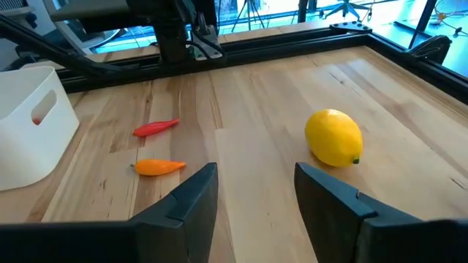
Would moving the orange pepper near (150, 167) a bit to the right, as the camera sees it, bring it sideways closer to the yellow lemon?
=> yes
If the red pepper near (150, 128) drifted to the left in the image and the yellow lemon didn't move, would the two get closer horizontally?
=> no
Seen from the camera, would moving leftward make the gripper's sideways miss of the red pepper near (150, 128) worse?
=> no
